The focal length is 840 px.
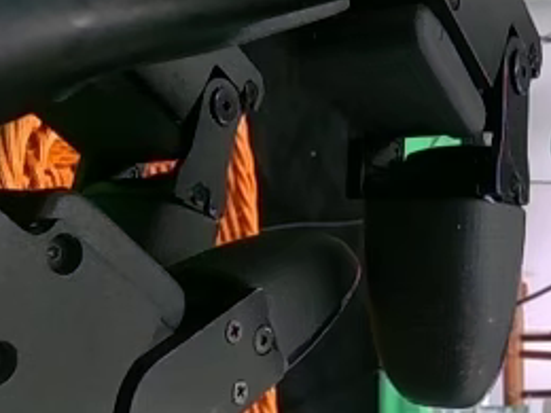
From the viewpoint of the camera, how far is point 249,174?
0.449m

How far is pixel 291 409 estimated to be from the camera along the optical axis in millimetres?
964

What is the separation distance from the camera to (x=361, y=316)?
3.020 feet

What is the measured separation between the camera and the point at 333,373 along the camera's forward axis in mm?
948

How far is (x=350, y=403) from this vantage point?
3.131ft

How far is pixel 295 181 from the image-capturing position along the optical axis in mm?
843
